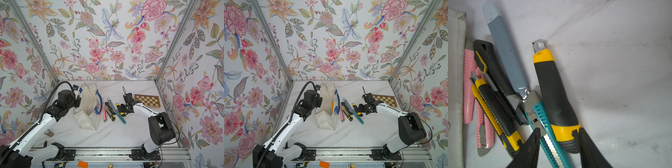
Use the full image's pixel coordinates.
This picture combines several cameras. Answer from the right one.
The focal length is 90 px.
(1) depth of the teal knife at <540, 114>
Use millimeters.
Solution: About 143 mm
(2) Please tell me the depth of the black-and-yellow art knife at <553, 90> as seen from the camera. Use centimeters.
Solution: About 13 cm
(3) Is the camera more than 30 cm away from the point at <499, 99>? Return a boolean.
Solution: False
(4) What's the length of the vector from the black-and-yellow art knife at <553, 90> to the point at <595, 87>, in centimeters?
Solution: About 6 cm
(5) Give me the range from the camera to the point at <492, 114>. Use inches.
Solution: About 6 in
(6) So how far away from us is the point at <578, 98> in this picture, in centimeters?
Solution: About 14 cm
